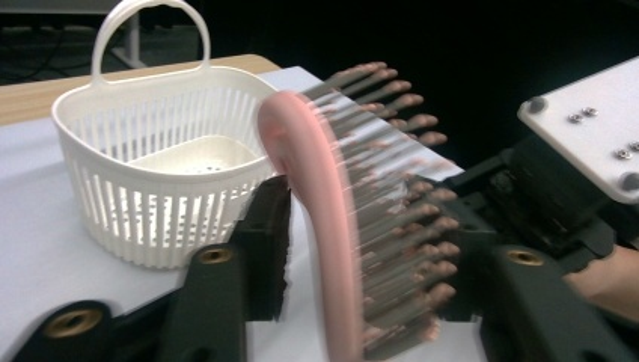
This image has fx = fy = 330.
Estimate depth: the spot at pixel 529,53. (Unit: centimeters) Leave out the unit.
105.0
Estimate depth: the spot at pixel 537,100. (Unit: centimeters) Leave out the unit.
14.3
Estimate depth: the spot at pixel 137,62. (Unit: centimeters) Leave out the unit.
163.0
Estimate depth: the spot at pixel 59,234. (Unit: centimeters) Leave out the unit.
23.5
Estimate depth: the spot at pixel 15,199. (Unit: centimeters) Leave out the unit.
24.3
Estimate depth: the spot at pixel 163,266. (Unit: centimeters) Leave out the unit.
23.6
